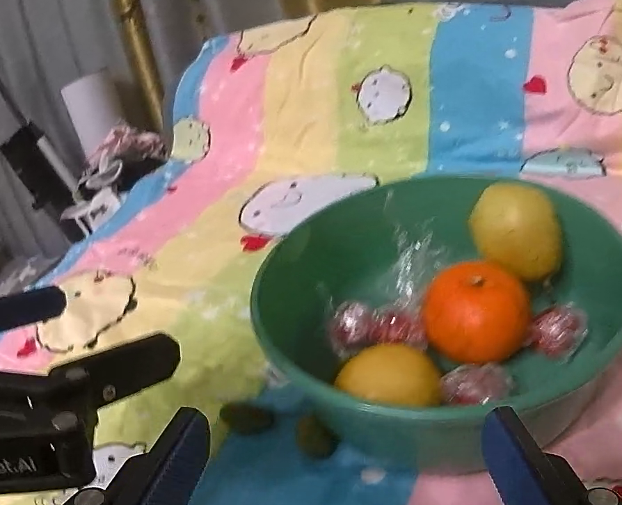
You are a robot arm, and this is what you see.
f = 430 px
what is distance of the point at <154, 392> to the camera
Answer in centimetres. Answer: 28.8 cm.
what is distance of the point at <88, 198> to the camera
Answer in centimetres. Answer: 75.2 cm.
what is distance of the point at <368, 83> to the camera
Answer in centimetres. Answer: 52.1 cm.
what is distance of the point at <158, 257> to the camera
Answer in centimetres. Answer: 46.7 cm.
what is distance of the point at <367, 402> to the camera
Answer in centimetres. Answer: 14.3 cm.
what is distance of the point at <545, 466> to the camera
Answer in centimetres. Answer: 7.3 cm.
